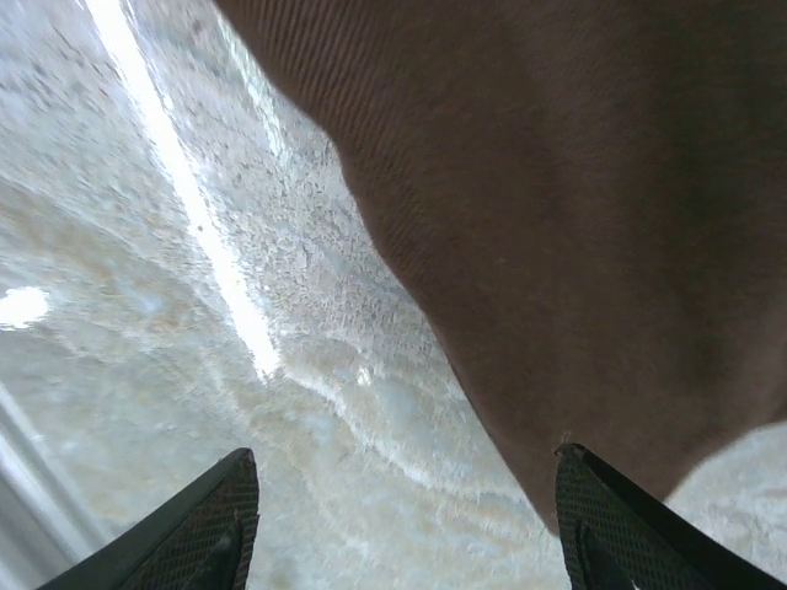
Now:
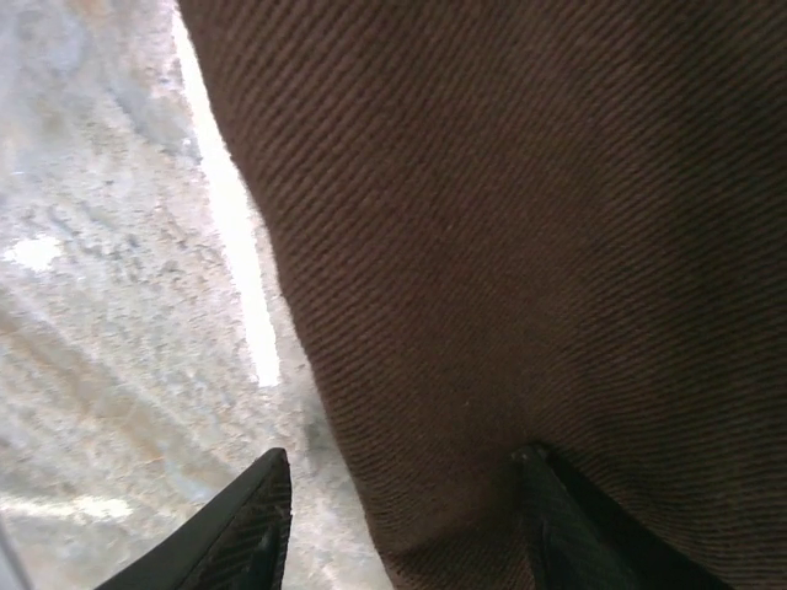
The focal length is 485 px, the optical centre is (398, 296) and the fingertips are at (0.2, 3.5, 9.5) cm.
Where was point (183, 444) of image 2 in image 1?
[127, 258]
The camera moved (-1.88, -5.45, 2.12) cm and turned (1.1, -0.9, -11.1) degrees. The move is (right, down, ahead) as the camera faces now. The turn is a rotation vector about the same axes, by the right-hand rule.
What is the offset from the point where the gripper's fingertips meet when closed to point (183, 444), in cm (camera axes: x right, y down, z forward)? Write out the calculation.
Match in image 1: (127, 258)
Lens distortion: small
Without the rotation = (127, 258) rotated by (-1.1, 0.9, 11.1) degrees = (149, 217)
Parallax in y = 217 - 444 = -227 px
Pixels from centre = 217 - 296 = -79 px
Depth = (focal length · move down - pixels from centre · move ahead) / parallax = (485 · (-5.45) - (-79) · 2.12) / (-227) = (-2643.25 - (-167.48)) / (-227) = -2475.77 / (-227) = 10.9 cm
Right of the camera = (x - centre x) · depth / focal length = (183 - 398) · 10.9 / 485 = -4.8 cm
Down from the camera = (y - centre y) · depth / focal length = (444 - 296) · 10.9 / 485 = 3.3 cm
From the fingertips = (right, down, depth) - fingertips = (-4.8, 3.3, 10.9) - (0.2, 3.5, 9.5) = (-5.0, -0.2, 1.4) cm
Would the fingertips close on that exact spot? no
